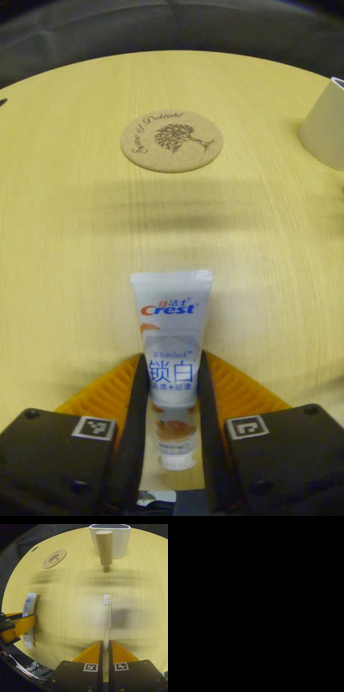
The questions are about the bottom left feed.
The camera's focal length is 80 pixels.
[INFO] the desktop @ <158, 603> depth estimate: 11.1 cm
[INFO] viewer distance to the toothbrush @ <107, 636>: 13.3 cm
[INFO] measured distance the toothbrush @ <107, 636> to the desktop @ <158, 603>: 12.1 cm
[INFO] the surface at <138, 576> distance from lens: 12.9 cm
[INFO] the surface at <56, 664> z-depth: 16.0 cm
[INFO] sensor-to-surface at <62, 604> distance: 16.8 cm
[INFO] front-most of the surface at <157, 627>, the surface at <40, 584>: the surface at <157, 627>
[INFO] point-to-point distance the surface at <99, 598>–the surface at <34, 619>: 16.2 cm
